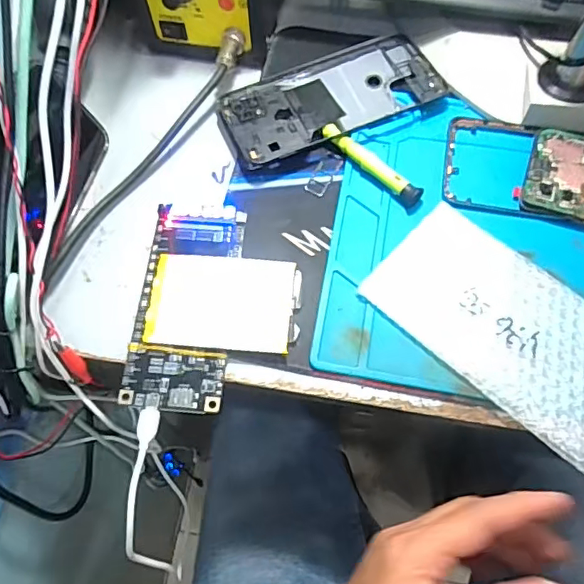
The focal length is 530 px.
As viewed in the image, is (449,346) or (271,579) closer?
(449,346)

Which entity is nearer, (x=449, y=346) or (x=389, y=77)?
(x=449, y=346)

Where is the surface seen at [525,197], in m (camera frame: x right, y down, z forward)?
(0.161, -0.065, 0.363)

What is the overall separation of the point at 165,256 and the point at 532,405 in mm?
245

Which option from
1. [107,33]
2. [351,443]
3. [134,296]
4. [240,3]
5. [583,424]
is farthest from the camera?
[351,443]

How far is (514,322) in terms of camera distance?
326 mm

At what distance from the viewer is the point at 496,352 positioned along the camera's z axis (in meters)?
0.320

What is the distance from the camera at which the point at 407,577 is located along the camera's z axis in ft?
0.800

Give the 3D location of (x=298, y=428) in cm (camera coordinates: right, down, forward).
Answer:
(0.6, 13.1, 50.5)

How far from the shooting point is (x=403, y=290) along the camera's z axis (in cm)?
34.1

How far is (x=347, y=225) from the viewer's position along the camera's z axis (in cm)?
36.6

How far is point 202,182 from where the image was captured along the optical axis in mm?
388

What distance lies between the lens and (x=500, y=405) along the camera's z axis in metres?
0.309

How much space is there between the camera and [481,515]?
0.852 feet

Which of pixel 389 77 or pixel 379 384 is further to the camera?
pixel 389 77

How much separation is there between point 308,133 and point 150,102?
0.135m

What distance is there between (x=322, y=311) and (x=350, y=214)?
0.076m

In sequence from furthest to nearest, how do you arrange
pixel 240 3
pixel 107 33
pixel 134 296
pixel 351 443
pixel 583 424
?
pixel 351 443, pixel 107 33, pixel 240 3, pixel 134 296, pixel 583 424

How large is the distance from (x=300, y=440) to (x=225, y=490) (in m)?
0.082

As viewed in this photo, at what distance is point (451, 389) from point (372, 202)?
0.457 feet

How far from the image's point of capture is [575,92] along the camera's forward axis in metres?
0.376

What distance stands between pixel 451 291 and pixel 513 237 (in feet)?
0.198

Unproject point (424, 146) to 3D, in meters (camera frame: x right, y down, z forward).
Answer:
(0.098, -0.108, 0.390)
